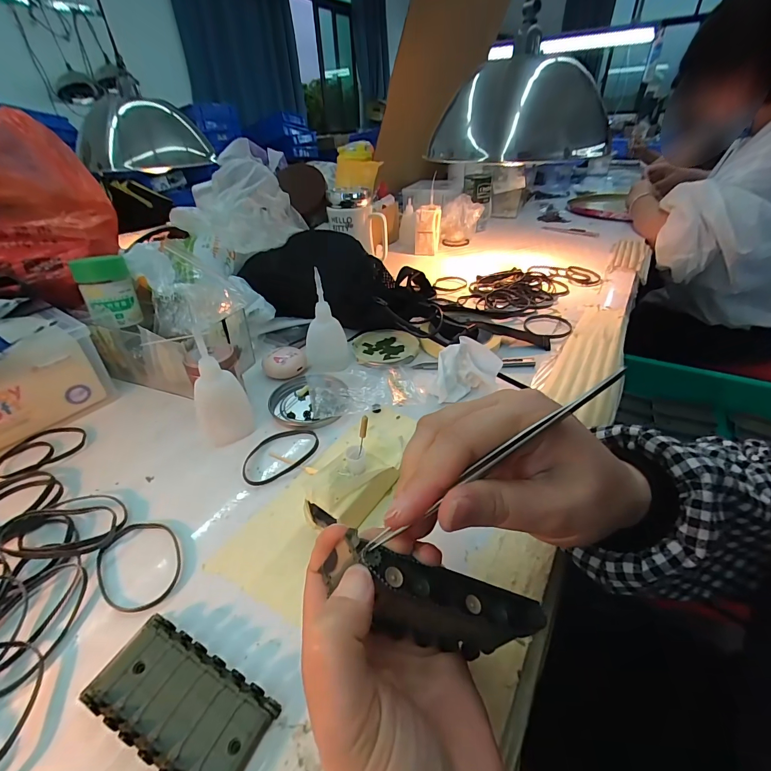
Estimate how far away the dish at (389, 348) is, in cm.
46.2
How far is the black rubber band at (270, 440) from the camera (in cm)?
32.7
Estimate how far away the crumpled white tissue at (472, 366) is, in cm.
38.3
